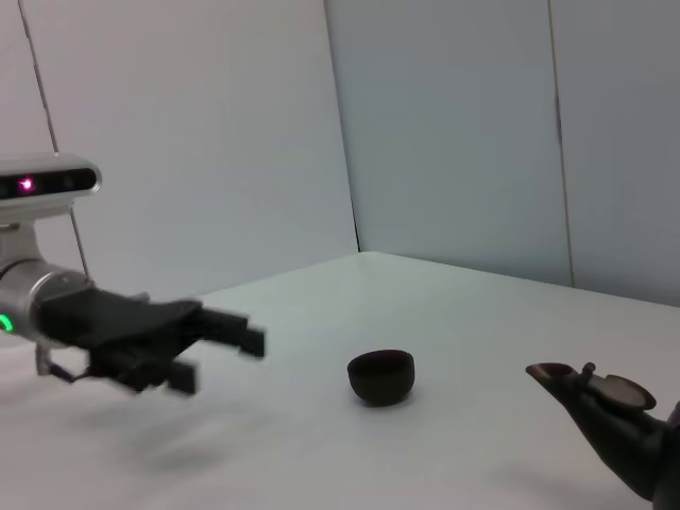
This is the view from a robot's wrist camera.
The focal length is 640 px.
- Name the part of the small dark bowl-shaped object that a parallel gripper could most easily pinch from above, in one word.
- Rim
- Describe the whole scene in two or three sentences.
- A small dark cup or bowl sits on a white tabletop enclosed by pale, plain panels. On the left is a robot arm with a black gripper and a camera mounted above it, showing a green light on the arm and a pinkish light on the camera. At the right edge, part of another dark gripper-like device reaches into view.
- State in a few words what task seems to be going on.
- Robot arm manipulating a small cup
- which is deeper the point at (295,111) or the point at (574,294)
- The point at (295,111).
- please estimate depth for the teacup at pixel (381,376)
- Roughly 46.1 cm.
